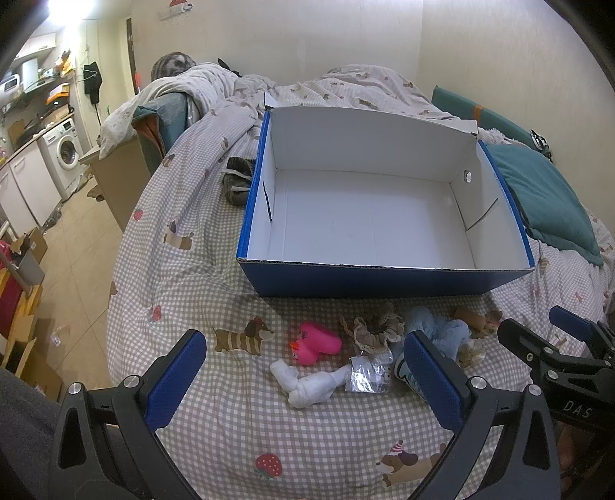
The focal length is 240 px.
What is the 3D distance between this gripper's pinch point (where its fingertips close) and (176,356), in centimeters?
7.2

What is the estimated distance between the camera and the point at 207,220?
1.203 feet

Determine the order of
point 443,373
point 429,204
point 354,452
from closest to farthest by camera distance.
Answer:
point 443,373, point 354,452, point 429,204

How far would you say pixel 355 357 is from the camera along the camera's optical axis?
216 mm

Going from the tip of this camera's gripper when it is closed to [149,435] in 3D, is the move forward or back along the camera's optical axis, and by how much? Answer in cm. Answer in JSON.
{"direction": "back", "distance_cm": 9.0}

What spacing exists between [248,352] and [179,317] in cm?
10.4

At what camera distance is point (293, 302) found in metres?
0.281

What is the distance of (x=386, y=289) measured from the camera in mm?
244

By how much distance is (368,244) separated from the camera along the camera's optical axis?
1.069 feet

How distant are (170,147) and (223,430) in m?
0.563

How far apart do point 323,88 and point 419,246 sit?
3.562 feet

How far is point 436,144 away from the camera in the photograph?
0.303m

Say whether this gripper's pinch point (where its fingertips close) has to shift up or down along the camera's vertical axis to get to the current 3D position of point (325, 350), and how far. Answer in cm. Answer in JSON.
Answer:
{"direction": "down", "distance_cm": 5.1}

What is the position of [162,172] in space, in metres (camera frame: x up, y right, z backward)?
(0.188, -0.298, -0.406)

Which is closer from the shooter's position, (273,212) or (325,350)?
(325,350)

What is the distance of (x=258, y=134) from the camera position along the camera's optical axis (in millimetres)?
647

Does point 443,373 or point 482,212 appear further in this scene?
point 482,212

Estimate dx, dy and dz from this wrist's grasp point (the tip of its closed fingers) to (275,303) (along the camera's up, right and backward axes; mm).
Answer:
(-15, -34, -147)

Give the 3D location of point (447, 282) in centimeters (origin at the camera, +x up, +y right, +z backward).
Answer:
(-2.3, 15.4, -22.2)

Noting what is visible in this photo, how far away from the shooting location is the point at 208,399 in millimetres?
189

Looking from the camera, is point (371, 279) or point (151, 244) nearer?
point (371, 279)

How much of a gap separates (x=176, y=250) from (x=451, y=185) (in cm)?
49.6

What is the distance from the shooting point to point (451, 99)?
1016 millimetres

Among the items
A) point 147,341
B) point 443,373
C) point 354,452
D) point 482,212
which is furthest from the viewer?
point 482,212

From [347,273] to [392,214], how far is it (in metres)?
0.198

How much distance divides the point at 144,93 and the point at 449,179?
0.883 m

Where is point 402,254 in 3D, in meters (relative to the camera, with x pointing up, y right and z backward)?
(0.011, 0.140, -0.319)
